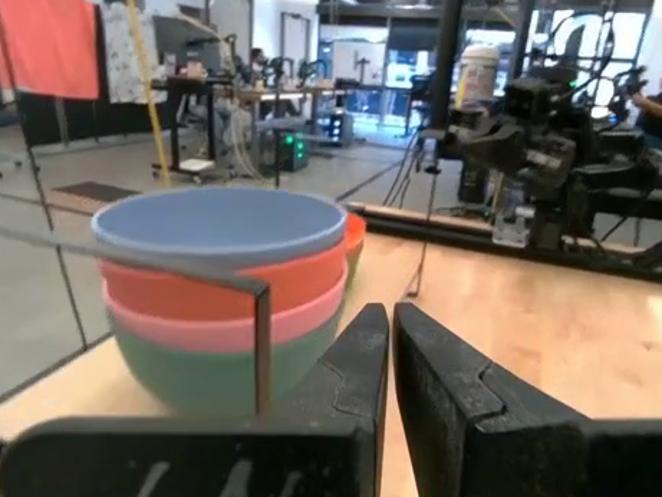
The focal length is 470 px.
[INFO] the spot at pixel (411, 201) z-depth: 123 centimeters
[INFO] the spot at pixel (59, 283) depth estimate: 234 centimeters
[INFO] viewer distance to the spot at pixel (333, 40): 494 centimeters
[INFO] farther from lens, the spot at pixel (122, 280) or the spot at pixel (355, 392): the spot at pixel (122, 280)
[INFO] nearer item, the spot at pixel (480, 92) vs the spot at pixel (431, 470): the spot at pixel (431, 470)
[INFO] the spot at pixel (122, 280) to the spot at pixel (333, 40) dist: 520 centimeters
